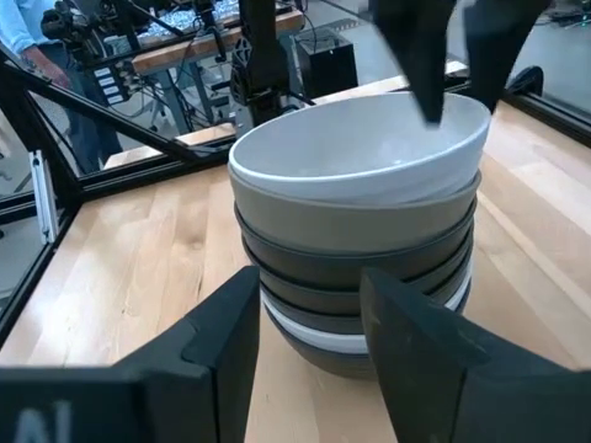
For this image, determine the depth of pixel (x=566, y=213). Roughly is fine. Reply in plain English. 41 cm.
what depth is pixel (x=14, y=314) at
Roughly is fine. Reply in plain English. The depth is 47 cm.
What's the distance from my viewpoint to pixel (x=288, y=219)? Roughly is fine. Reply in plain English. Maybe 20 cm.
From the camera, how far is pixel (x=246, y=220)? Roughly is fine. Reply in plain English. I'd say 23 cm.
Could you figure out which of pixel (x=456, y=65) and pixel (x=459, y=144) is farther away? Reply in plain English. Pixel (x=456, y=65) is further away.
Using depth, how far is pixel (x=549, y=148) from pixel (x=246, y=220)? Roughly is fine. Reply in plain English. I get 45 cm.
How far is pixel (x=549, y=148) from where the picture was taken? Roughly is fine. Reply in plain English. 51 cm from the camera.
